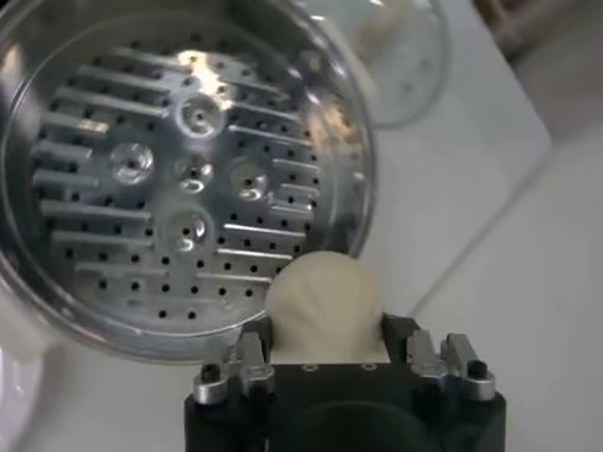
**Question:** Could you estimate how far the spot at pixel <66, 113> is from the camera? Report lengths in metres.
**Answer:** 0.332 m

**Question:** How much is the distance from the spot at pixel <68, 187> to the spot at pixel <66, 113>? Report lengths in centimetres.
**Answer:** 6.0 cm

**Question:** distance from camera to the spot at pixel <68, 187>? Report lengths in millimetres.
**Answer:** 330 mm

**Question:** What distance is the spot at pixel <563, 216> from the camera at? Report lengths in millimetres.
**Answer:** 567 mm

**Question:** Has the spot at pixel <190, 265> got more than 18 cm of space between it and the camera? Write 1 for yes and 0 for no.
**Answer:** 1

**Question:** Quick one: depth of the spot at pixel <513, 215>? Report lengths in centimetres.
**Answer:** 64.5 cm

